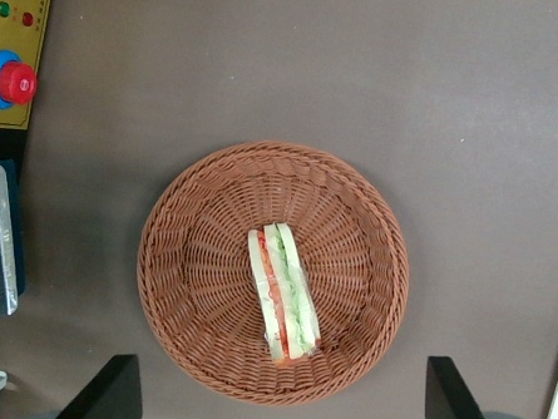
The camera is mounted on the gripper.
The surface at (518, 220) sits 53.4 cm from the camera.
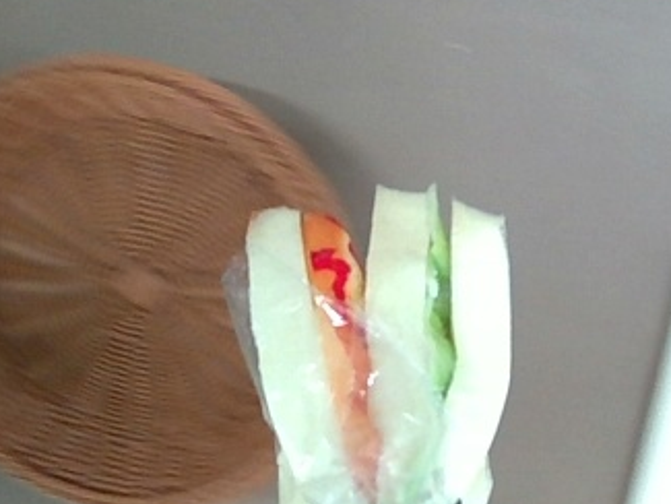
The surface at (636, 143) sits 49.1 cm from the camera.
